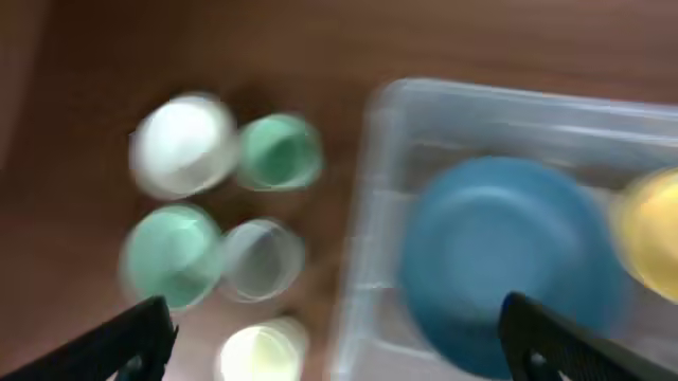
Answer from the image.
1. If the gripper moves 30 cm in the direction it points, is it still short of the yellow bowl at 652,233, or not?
no
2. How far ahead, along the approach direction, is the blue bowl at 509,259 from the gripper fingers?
about 22.1 cm
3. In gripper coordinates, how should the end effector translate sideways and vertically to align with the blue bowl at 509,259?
right by 17.7 cm, then down by 15.1 cm
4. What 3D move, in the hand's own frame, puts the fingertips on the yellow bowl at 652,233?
right by 30.6 cm, then down by 11.2 cm, then forward by 21.1 cm
